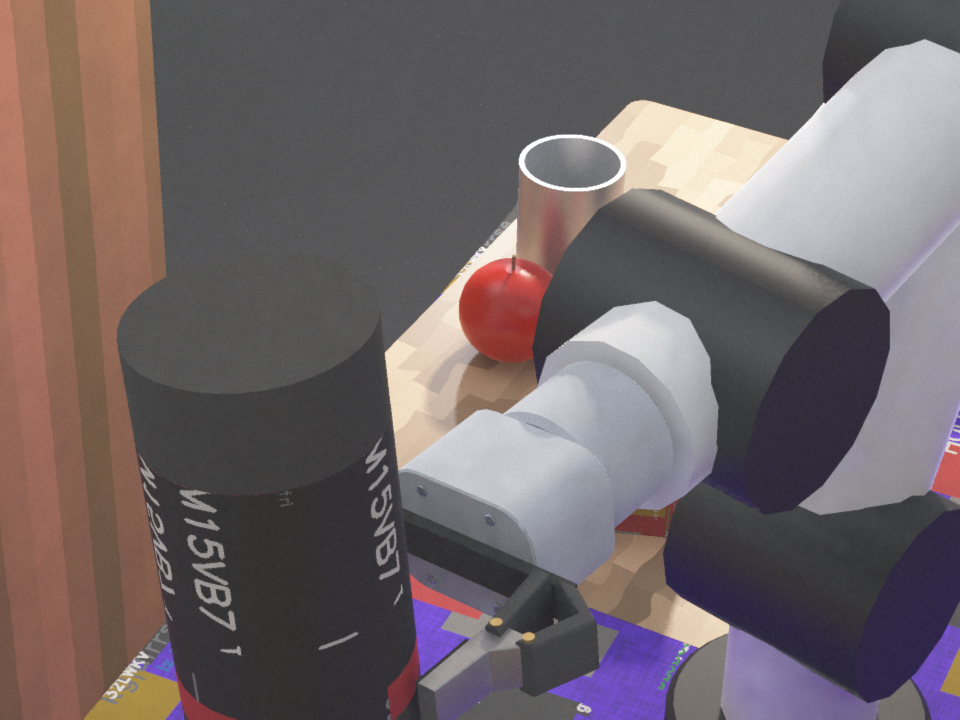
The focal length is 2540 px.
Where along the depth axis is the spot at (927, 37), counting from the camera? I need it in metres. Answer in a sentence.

That's 1.13 meters.

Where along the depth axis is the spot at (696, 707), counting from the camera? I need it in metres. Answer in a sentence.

That's 1.31 meters.

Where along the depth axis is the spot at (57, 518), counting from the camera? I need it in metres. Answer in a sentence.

That's 2.03 meters.

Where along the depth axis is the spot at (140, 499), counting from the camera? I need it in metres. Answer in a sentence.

That's 2.17 meters.

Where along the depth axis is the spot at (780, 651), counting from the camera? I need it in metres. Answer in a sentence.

That's 1.24 meters.

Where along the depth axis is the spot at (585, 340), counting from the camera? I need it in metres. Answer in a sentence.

That's 1.04 meters.

